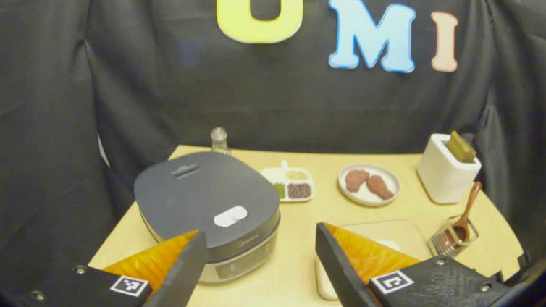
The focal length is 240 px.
### Is the gap between the camera and the rice cooker near (208, 211) smaller than 30 cm?
Options: Yes | No
No

### Which has more distance from the camera: the spot at pixel (251, 194) or the spot at pixel (414, 98)?
Options: the spot at pixel (251, 194) | the spot at pixel (414, 98)
the spot at pixel (414, 98)

### The spot at pixel (230, 299) closer than 60 cm to the lens?
Options: No | Yes
Yes

### Of the spot at pixel (252, 50) and the spot at pixel (225, 222), which sits deeper in the scene?
Options: the spot at pixel (225, 222) | the spot at pixel (252, 50)
the spot at pixel (252, 50)

### Estimate the camera's range to the spot at pixel (111, 66).
Options: 70.4 cm | 39.4 cm
70.4 cm

